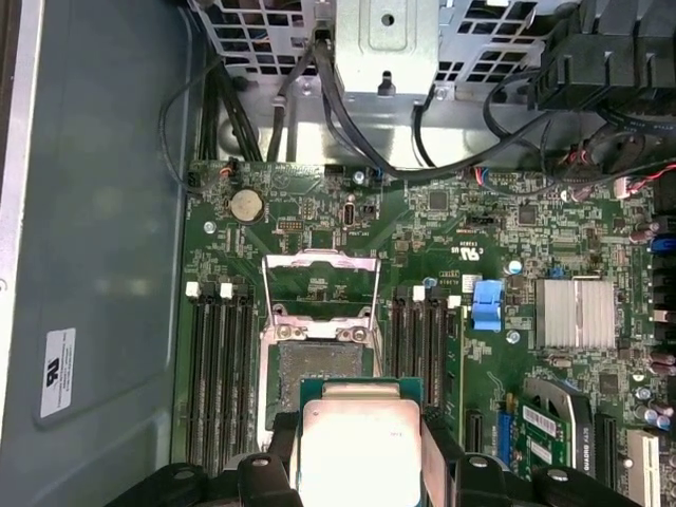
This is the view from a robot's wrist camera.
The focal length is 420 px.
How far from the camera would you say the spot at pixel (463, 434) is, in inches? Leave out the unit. 10.0
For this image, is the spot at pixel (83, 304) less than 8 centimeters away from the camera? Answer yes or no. No
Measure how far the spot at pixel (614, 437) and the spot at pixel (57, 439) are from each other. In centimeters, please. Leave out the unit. 29.3
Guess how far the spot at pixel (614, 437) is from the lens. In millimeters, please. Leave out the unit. 253
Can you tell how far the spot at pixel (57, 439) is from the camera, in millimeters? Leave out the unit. 153
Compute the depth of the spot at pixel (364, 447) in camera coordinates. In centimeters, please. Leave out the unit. 14.6
